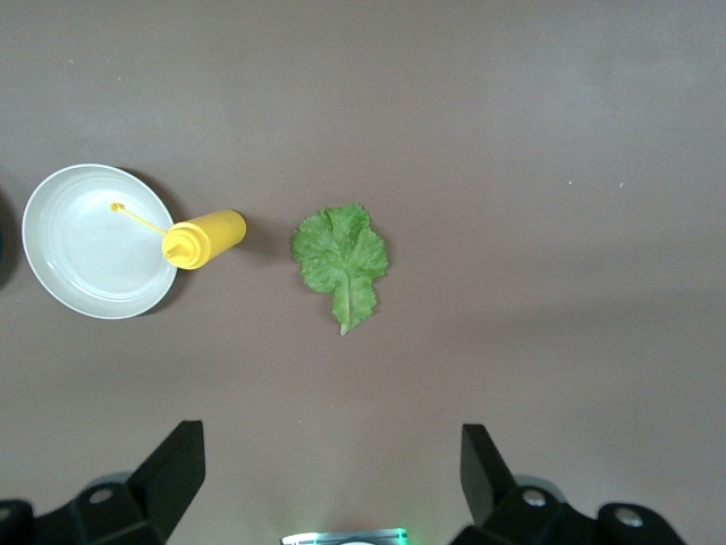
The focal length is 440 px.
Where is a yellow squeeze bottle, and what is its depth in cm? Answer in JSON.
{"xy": [203, 240], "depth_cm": 42.9}
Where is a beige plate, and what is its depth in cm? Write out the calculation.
Position in the image: (81, 266)
Edges: (92, 163), (104, 318)
Apparent size = sqrt((104 - 92)^2 + (318 - 163)^2) = 155 px
Real size ≈ 20.0 cm
Depth = focal length * real size / apparent size = 440 * 20.0 / 155 = 56.8 cm
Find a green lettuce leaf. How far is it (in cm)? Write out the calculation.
Position in the image: (340, 259)
Edges: (316, 212), (373, 313)
Apparent size = sqrt((373 - 316)^2 + (313 - 212)^2) = 116 px
Real size ≈ 15.1 cm
Depth = focal length * real size / apparent size = 440 * 15.1 / 116 = 57.3 cm
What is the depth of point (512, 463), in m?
0.645
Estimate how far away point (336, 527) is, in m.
0.675
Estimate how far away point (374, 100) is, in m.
0.531
